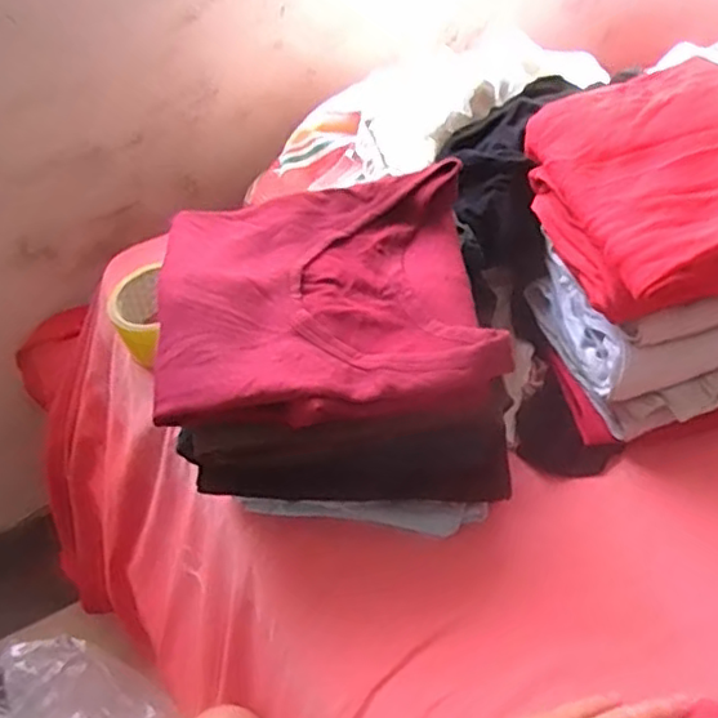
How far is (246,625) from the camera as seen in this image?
2.019 ft

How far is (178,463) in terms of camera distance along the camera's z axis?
68.5 cm

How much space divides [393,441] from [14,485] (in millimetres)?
942

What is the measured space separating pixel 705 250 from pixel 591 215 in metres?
0.085

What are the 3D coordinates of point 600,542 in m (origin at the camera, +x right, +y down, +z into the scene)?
(0.188, 0.143, 0.584)

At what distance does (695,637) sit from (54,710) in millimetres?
570

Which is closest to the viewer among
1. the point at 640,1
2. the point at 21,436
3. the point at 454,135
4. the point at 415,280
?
the point at 415,280

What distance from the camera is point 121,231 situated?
1017 mm

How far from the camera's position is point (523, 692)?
0.502m

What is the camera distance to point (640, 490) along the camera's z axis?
2.033 ft

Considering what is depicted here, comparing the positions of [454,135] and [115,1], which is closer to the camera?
[454,135]

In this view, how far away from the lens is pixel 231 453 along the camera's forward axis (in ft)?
1.729

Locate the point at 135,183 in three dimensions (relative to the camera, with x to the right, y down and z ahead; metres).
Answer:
(-0.288, -0.227, 0.988)

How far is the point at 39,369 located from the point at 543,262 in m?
0.662

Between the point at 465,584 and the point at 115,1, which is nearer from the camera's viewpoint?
the point at 465,584

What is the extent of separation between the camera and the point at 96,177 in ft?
3.134

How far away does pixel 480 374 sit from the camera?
0.499 meters

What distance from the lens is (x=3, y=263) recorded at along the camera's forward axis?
96.7cm

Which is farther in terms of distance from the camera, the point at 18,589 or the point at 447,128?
the point at 18,589

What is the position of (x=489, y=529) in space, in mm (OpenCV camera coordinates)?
(103, 134, 593)

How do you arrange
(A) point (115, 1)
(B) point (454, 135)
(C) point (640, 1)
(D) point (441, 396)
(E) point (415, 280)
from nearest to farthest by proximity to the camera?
(D) point (441, 396)
(E) point (415, 280)
(B) point (454, 135)
(A) point (115, 1)
(C) point (640, 1)

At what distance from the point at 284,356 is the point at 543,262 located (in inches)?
11.85

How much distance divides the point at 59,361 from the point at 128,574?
11.35 inches
